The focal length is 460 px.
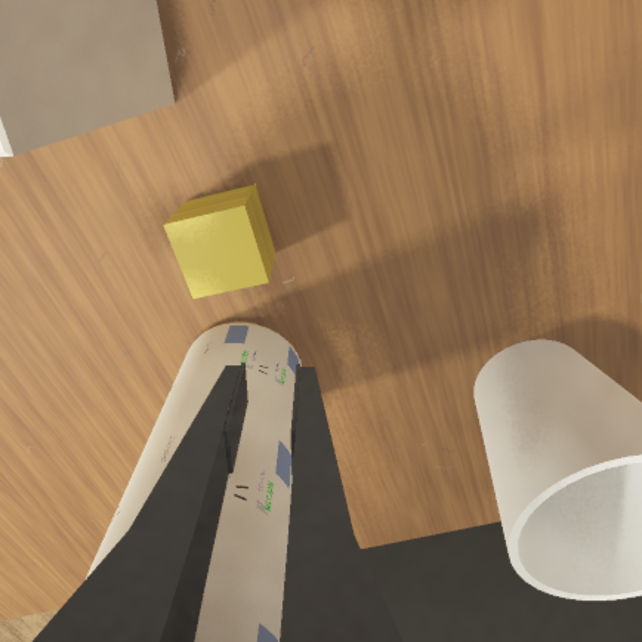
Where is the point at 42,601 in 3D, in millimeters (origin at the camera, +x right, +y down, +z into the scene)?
(-186, 187, 309)

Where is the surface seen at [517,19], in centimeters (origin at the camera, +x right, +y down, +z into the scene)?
(6.2, -9.5, 14.5)

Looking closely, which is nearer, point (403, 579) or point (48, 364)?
point (48, 364)

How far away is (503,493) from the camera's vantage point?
0.16m

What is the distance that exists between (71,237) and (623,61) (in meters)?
0.21

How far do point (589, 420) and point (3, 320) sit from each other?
233mm

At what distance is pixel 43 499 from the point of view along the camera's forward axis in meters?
0.26

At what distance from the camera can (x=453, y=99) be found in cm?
15.7

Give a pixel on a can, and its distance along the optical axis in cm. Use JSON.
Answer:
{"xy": [244, 527], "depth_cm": 11.7}

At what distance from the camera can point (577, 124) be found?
161 mm

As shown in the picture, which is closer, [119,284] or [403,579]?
[119,284]

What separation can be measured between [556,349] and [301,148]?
13.2 cm

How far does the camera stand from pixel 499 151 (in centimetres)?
16.5

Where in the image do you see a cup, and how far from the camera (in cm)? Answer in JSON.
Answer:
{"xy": [602, 514], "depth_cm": 18.7}

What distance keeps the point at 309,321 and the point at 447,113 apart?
3.79 inches

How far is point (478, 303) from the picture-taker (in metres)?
0.20

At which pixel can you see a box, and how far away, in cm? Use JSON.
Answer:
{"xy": [21, 22], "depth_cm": 7.6}

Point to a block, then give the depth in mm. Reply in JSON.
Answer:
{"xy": [222, 241], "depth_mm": 152}

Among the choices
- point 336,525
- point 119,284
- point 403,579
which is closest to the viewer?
point 336,525

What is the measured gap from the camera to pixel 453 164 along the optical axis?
0.17m

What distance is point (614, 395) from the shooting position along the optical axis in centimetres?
16.3
